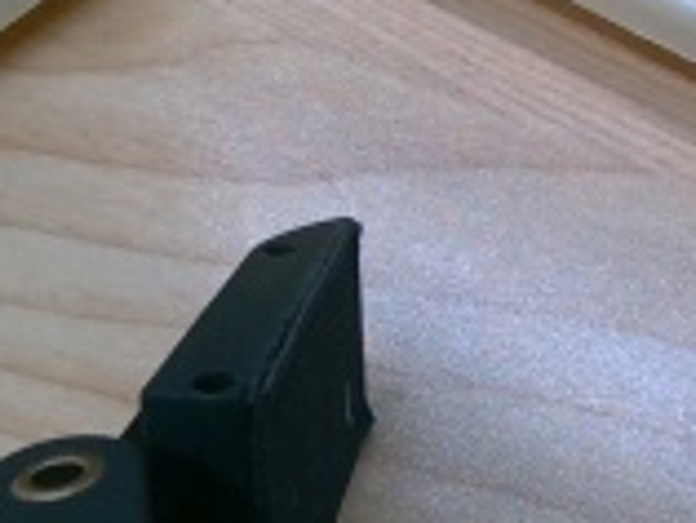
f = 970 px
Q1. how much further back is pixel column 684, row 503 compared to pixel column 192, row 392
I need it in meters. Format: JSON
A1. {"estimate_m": 0.03}

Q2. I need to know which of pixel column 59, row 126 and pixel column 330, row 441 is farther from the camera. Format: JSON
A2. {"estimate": "pixel column 59, row 126"}

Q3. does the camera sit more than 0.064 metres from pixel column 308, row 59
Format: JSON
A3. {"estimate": true}

